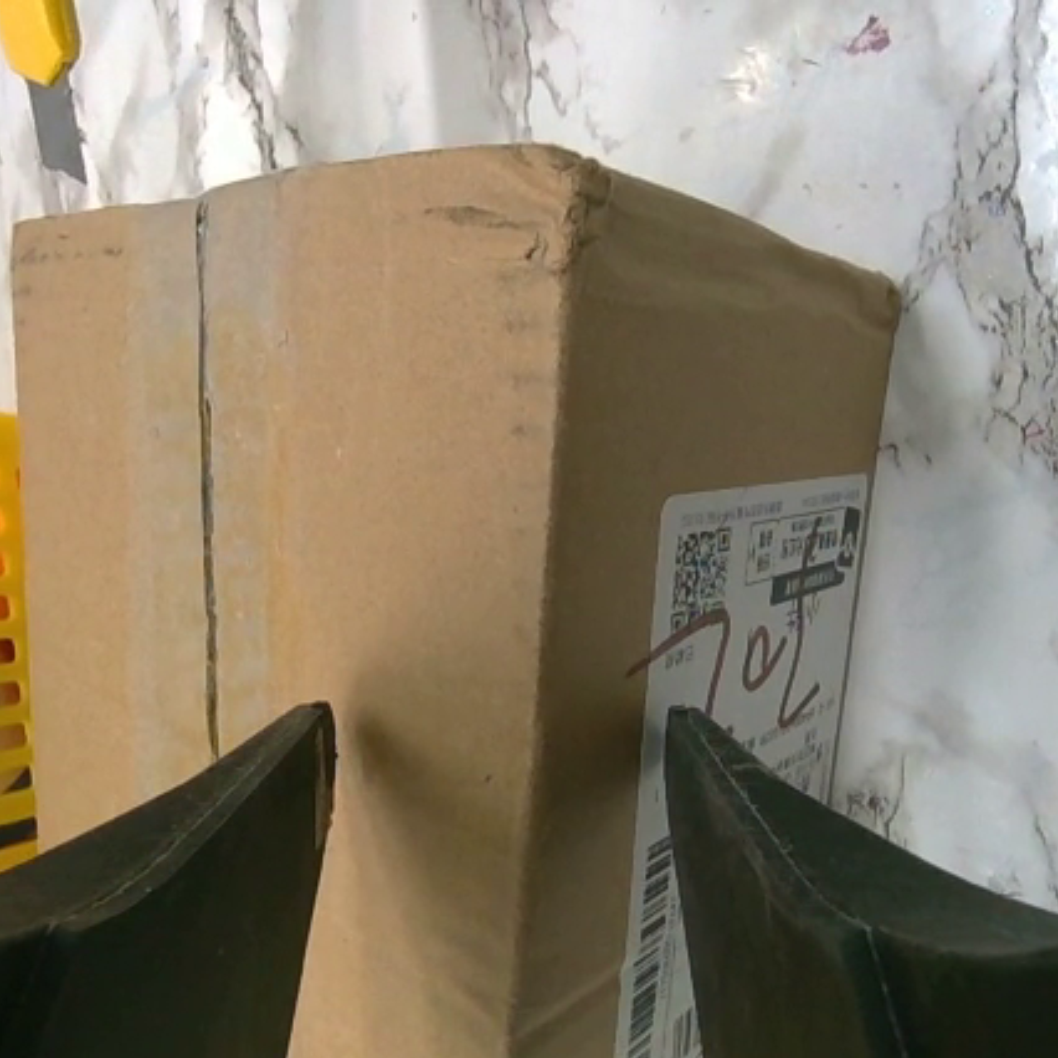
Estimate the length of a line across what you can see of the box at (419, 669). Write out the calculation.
Real span ≈ 18.9 cm
Opposite edges: (36, 669), (843, 669)
Span in pixels = 843 - 36 = 807 px
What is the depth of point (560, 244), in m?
0.118
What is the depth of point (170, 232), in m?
0.174
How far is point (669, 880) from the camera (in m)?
0.165
